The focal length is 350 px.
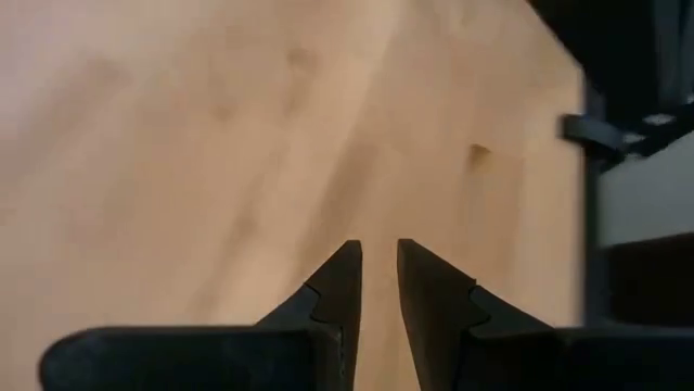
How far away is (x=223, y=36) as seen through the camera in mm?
315

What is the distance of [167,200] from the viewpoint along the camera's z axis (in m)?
0.24

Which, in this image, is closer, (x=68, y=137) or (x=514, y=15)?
(x=68, y=137)

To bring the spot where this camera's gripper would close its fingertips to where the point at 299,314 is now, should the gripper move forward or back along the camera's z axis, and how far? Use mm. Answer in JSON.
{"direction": "back", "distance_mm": 47}

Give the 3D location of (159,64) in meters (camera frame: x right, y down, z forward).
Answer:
(-0.159, -0.112, 0.291)

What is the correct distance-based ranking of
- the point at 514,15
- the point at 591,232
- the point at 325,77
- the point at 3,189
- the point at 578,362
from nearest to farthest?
the point at 578,362, the point at 3,189, the point at 591,232, the point at 325,77, the point at 514,15

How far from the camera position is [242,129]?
271mm

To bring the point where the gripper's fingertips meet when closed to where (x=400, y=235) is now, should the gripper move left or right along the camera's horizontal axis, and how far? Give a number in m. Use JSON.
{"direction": "right", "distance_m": 0.025}

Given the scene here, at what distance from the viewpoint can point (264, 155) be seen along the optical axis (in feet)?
0.86

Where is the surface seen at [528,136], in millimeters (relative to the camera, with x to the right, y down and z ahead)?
(157, -55, 307)

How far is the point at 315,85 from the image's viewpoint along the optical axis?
0.30 meters

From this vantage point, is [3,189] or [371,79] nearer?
[3,189]

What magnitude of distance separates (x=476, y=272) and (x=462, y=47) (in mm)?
231

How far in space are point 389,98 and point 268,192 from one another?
0.14 m

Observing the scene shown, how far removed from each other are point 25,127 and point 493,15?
0.44 meters

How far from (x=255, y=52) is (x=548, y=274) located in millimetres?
297

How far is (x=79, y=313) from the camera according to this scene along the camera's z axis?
0.653ft

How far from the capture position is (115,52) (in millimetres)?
290

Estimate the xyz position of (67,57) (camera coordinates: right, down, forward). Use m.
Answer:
(-0.229, -0.115, 0.282)

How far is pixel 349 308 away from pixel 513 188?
250mm

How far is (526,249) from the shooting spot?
25.5 centimetres

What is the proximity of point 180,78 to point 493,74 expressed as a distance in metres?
0.28

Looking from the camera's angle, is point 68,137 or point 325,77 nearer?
point 68,137

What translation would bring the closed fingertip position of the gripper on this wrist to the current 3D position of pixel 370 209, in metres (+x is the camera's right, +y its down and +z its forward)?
(0.004, -0.012, 0.145)

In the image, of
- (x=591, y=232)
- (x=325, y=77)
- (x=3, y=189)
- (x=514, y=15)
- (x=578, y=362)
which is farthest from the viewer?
(x=514, y=15)

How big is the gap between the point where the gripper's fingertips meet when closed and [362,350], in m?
0.12

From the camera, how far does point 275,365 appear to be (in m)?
0.04
